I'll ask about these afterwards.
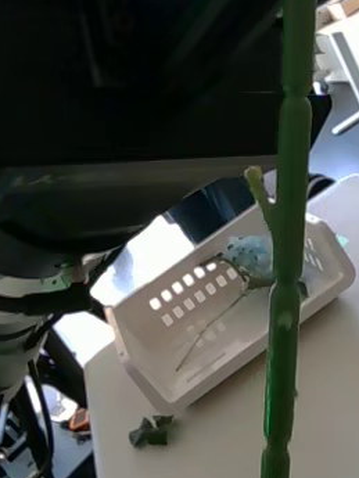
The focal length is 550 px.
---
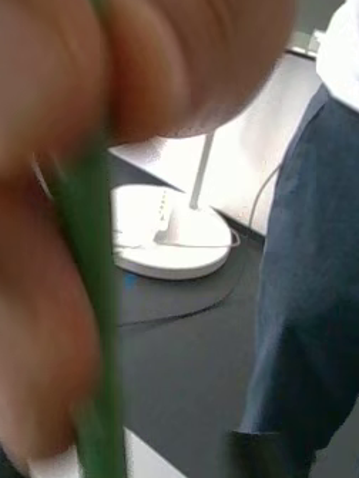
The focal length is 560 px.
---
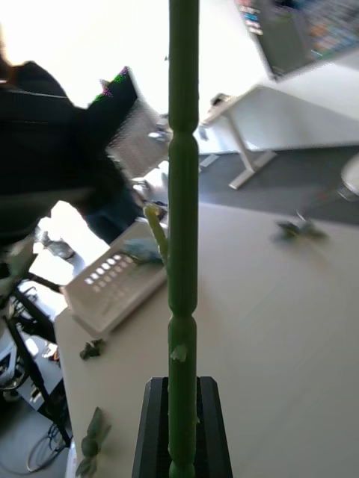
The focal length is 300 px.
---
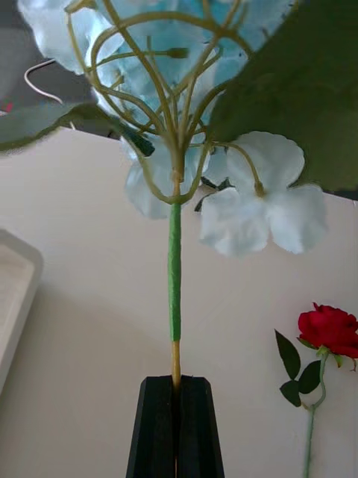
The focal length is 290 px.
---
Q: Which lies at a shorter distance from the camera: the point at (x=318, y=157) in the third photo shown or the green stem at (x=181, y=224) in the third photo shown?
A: The point at (x=318, y=157) in the third photo shown and the green stem at (x=181, y=224) in the third photo shown differ in depth, and the closer of them is the green stem at (x=181, y=224) in the third photo shown.
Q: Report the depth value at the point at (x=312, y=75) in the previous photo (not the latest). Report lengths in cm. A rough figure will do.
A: The camera sees the point at (x=312, y=75) in the previous photo (not the latest) at a depth of 216 centimeters.
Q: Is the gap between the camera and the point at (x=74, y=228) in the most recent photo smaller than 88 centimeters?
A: yes
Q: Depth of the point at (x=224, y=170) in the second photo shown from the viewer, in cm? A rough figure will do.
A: The z-distance from the camera to the point at (x=224, y=170) in the second photo shown is 221 centimeters.
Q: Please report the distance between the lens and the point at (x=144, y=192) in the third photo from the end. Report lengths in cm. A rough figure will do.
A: Relative to the camera, the point at (x=144, y=192) in the third photo from the end sits at a depth of 222 centimeters.
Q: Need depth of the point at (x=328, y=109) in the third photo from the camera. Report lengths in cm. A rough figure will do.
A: Seen from the camera, the point at (x=328, y=109) in the third photo lies at a depth of 225 centimeters.
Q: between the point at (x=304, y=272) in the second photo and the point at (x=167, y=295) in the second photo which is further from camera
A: Of the point at (x=304, y=272) in the second photo and the point at (x=167, y=295) in the second photo, the one with the larger depth is the point at (x=167, y=295) in the second photo.
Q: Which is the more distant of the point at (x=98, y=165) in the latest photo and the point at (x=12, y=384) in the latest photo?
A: Between the point at (x=98, y=165) in the latest photo and the point at (x=12, y=384) in the latest photo, the object deeper in the scene is the point at (x=98, y=165) in the latest photo.
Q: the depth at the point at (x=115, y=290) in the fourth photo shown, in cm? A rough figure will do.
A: The camera is separated from the point at (x=115, y=290) in the fourth photo shown by 44 centimeters.
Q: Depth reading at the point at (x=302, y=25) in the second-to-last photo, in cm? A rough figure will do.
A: The depth of the point at (x=302, y=25) in the second-to-last photo is 158 centimeters.
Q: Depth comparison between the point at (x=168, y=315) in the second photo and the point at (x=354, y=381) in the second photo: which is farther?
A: Between the point at (x=168, y=315) in the second photo and the point at (x=354, y=381) in the second photo, the object deeper in the scene is the point at (x=168, y=315) in the second photo.
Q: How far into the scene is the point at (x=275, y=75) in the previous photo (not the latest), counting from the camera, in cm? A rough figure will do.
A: The depth of the point at (x=275, y=75) in the previous photo (not the latest) is 188 centimeters.
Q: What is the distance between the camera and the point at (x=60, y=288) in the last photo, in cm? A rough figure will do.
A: From the look of it, the point at (x=60, y=288) in the last photo is 43 centimeters from the camera.
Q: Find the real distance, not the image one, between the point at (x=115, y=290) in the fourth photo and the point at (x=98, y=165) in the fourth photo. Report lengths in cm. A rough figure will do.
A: The distance from the point at (x=115, y=290) in the fourth photo to the point at (x=98, y=165) in the fourth photo is 22 centimeters.
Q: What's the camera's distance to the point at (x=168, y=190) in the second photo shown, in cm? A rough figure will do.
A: The camera's distance to the point at (x=168, y=190) in the second photo shown comes out to 229 centimeters.
